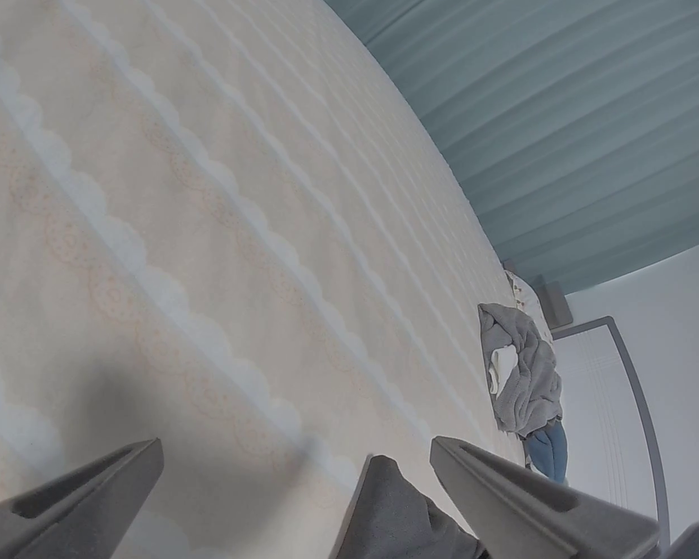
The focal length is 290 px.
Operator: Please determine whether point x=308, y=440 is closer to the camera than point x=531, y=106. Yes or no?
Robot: Yes
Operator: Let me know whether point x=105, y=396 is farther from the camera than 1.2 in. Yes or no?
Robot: Yes
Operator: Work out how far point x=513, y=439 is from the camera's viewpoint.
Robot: About 21.5 in
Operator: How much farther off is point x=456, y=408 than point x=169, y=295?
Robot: About 8.2 in
